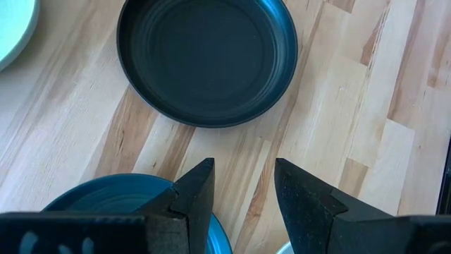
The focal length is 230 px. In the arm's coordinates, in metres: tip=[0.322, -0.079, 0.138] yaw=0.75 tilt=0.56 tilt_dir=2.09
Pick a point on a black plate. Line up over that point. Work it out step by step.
Black plate: pixel (208, 60)
Spot straight below the gripper: (217, 172)
Error right in the picture: about -0.014 m
Error up in the picture: about 0.128 m
Picture right, in the arm's axes = (cos(yaw), sin(yaw)) = (cos(0.75), sin(0.75)) = (0.732, 0.682)
Picture up, in the arm's axes = (-sin(yaw), cos(yaw)) = (-0.682, 0.732)
Move = error right * picture right + error up * picture up = -0.014 * (0.732, 0.682) + 0.128 * (-0.682, 0.732) = (-0.098, 0.084) m
Goal = tip + move = (0.322, -0.079) + (-0.098, 0.084) = (0.224, 0.005) m
Length of the move = sqrt((-0.098)^2 + 0.084^2) = 0.129 m
Lined up to begin with (within 0.02 m)? 0.129 >= 0.02, so no
